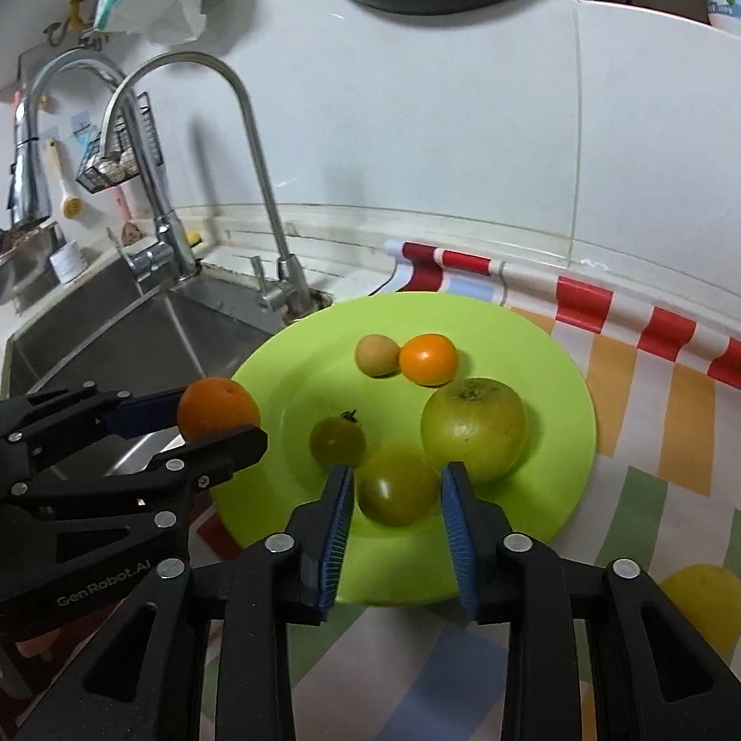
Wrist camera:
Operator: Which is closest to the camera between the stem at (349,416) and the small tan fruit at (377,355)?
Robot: The stem.
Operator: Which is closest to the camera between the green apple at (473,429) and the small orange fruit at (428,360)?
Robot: The green apple.
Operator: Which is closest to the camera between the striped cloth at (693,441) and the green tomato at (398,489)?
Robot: The green tomato.
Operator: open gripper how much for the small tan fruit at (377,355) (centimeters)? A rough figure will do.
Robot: 3 cm.
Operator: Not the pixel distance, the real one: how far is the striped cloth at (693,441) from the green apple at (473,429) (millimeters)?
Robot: 155 mm.
